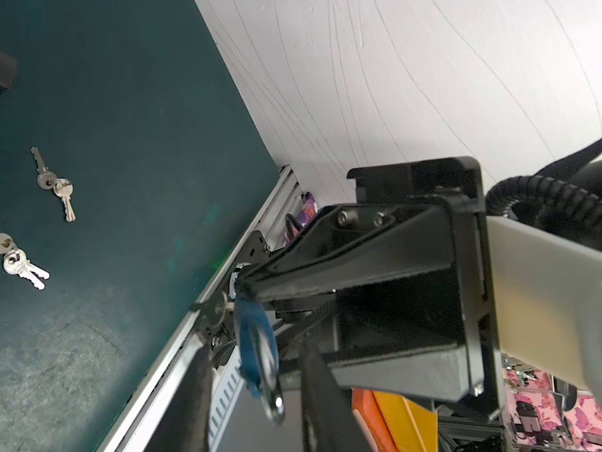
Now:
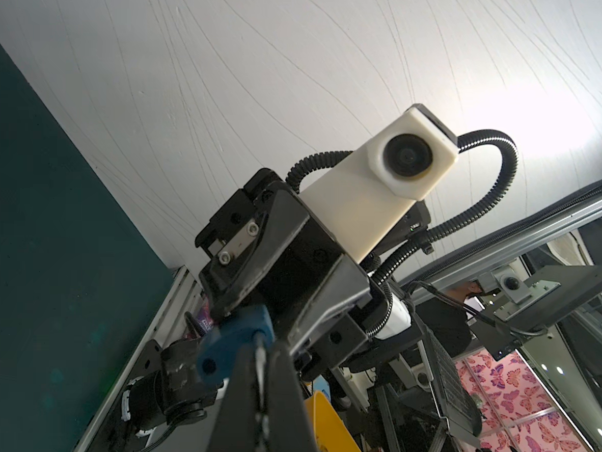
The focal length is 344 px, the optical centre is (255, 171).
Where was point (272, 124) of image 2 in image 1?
[436, 19]
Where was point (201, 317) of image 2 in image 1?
[301, 218]
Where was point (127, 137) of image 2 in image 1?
[254, 12]
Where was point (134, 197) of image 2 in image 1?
[251, 82]
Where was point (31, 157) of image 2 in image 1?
[161, 17]
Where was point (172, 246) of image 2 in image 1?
[281, 144]
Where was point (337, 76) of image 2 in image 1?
out of view
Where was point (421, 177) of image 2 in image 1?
moved
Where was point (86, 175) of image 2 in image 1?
[209, 49]
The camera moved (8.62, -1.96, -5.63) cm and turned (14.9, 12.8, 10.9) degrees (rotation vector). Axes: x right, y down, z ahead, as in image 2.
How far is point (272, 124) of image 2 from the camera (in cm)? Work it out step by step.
Match in image 1: (436, 19)
Lens distortion: small, but non-square pixels can throw off triangulation
Estimated depth ≈ 68.0 cm
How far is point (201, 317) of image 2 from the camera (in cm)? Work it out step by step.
Match in image 1: (301, 218)
Lens distortion: small, but non-square pixels can throw off triangulation
Estimated depth ≈ 71.9 cm
